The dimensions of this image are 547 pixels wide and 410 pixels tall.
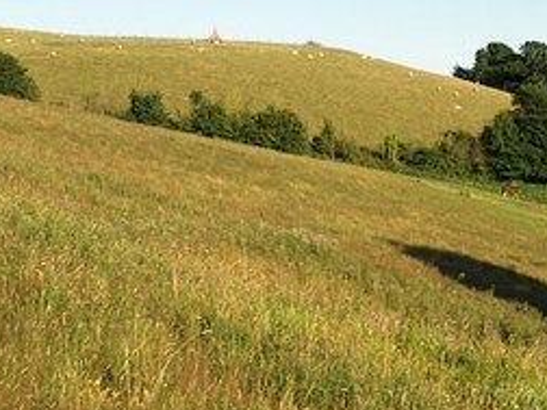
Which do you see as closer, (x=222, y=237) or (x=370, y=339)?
(x=370, y=339)

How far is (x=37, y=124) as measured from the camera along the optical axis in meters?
52.3

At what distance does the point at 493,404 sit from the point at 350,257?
23421mm

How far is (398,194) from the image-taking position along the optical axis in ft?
196

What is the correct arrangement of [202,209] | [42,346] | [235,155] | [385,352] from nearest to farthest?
[42,346] → [385,352] → [202,209] → [235,155]

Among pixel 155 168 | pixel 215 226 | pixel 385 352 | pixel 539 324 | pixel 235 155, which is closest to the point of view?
pixel 385 352

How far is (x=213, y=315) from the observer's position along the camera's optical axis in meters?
9.15

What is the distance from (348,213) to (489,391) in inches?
1573

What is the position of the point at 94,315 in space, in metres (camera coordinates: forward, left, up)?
(8.01, 1.47, -0.94)

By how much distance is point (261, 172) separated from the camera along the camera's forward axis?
54.0m

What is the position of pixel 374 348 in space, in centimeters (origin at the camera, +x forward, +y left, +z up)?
(967, -107, -152)

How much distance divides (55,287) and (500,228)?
162 ft

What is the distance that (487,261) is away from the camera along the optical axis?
42.0 m

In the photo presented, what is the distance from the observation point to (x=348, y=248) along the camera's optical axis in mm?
35779

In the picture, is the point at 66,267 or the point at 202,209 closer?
the point at 66,267

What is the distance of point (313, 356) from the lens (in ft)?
26.1

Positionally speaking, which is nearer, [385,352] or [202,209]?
[385,352]

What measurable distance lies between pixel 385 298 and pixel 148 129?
40.5 m

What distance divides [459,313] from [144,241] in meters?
9.37

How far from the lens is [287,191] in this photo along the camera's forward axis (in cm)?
5006

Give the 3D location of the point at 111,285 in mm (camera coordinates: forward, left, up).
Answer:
(9929, 1642, -846)

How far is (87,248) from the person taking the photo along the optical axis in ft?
40.5

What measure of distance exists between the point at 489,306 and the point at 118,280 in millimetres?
19044
